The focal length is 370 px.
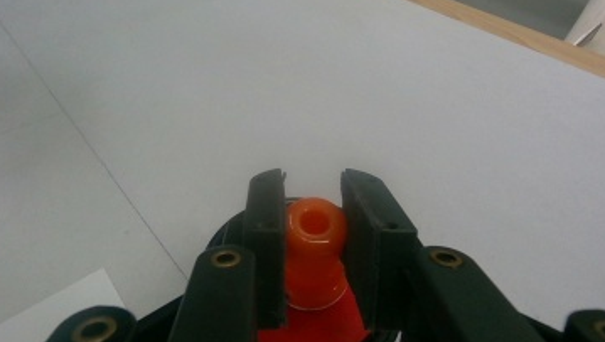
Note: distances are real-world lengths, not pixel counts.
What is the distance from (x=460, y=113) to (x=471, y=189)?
63 mm

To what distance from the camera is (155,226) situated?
0.473 feet

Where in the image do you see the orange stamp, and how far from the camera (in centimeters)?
(314, 258), 9.0 centimeters

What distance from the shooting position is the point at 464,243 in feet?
0.506

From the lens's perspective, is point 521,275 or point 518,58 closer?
point 521,275

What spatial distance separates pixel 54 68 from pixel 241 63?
4.50 inches

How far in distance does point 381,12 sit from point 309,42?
9.0cm

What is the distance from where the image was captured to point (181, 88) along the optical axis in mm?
213

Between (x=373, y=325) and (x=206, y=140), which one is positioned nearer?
(x=373, y=325)

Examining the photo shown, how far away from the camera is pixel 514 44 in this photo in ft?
0.969

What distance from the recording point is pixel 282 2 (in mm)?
315

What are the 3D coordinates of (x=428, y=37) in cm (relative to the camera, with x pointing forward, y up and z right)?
(29.1, 10.3, 9.7)

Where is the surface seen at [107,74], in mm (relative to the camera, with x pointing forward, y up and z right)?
(216, 58, -119)

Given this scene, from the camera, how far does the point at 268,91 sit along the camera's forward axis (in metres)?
0.219

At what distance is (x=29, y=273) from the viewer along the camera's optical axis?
12.4cm

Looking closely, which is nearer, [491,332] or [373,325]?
[491,332]

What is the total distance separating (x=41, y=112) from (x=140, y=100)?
51mm

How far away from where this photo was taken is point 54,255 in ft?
0.428
